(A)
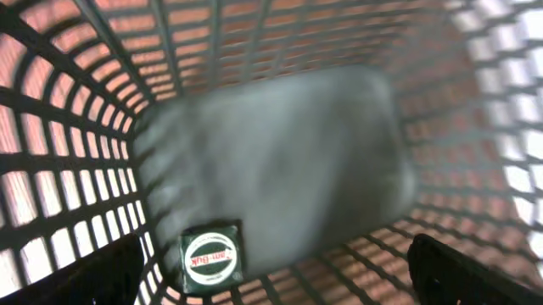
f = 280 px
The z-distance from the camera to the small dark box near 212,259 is 12 inches.
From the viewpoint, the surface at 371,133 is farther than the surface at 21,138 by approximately 10 inches.
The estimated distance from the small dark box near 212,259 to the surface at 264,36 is 9 inches.
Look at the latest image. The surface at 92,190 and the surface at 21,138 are 3 inches apart.
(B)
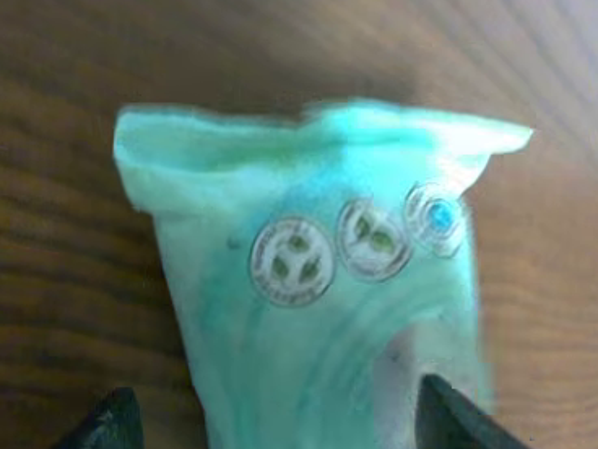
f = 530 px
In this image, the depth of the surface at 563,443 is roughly 9 inches.
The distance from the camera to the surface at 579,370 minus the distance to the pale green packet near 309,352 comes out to 6 inches.
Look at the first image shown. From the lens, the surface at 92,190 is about 8 inches away.
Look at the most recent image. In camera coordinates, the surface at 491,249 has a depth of 7 inches.
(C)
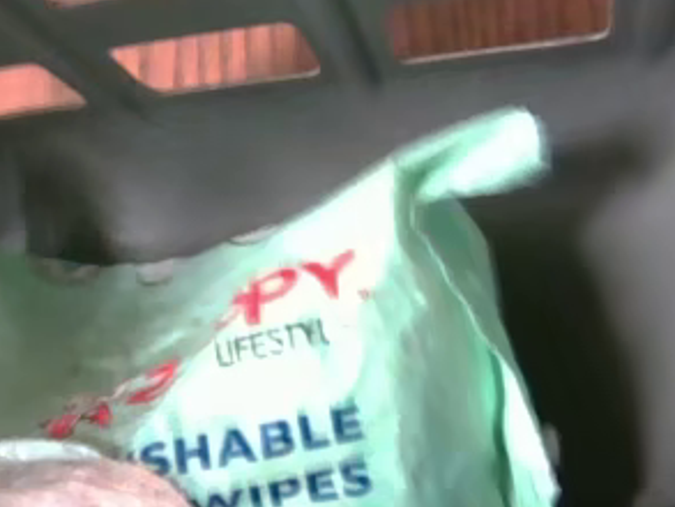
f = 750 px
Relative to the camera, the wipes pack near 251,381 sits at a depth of 3 inches.
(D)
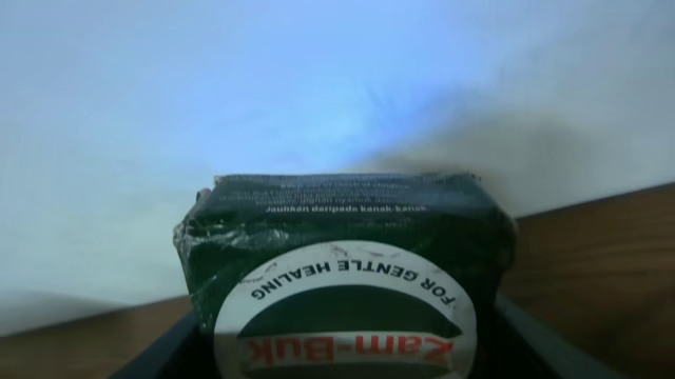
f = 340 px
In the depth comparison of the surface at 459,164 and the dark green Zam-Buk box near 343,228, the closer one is the dark green Zam-Buk box near 343,228.
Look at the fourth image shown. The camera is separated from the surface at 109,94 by 8 inches.
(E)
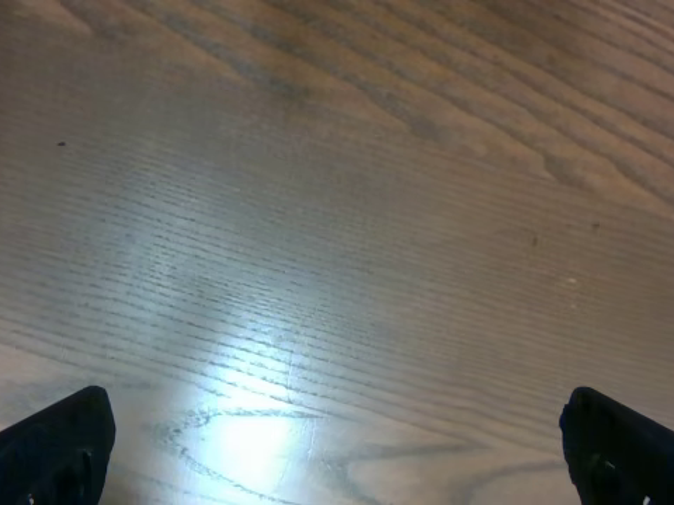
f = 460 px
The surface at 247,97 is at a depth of 9 inches.
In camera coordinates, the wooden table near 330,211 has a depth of 10 inches.
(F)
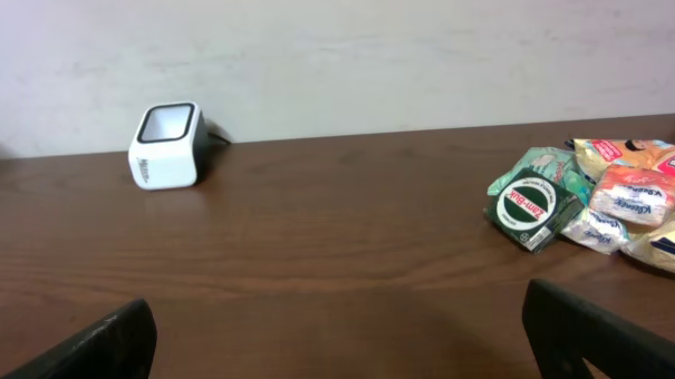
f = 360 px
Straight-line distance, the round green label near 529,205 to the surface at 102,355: 14 inches.
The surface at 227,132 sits 24 inches from the camera.
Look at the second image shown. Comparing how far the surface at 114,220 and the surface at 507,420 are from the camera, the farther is the surface at 507,420.
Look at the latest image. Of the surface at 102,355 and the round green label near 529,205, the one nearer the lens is the surface at 102,355.
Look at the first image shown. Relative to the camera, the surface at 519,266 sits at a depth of 10 inches.
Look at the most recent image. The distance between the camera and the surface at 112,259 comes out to 15 inches.
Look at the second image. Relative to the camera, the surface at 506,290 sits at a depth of 8 inches.
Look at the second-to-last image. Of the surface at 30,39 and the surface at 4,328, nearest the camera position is the surface at 30,39.
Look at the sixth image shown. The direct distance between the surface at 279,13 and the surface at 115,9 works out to 9 inches.
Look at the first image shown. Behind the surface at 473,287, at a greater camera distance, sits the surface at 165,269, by 9 inches.
